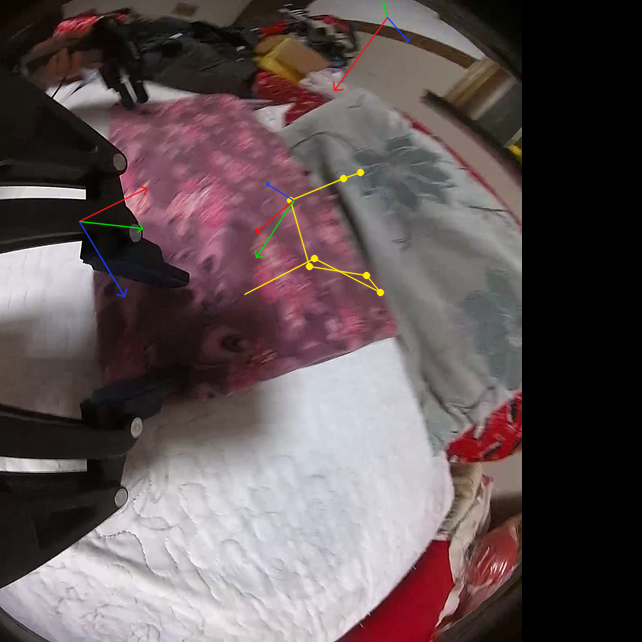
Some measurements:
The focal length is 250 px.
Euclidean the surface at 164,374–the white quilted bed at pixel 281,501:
9.8 cm
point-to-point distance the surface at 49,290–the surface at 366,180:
39.1 cm
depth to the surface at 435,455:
20.4 cm
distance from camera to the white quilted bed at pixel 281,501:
11.5 cm
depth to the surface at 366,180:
28.5 cm
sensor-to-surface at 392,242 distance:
26.5 cm
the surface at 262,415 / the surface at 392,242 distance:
27.0 cm
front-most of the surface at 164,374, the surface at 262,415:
The surface at 164,374
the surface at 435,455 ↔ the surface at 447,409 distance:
6.1 cm
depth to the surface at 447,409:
20.9 cm
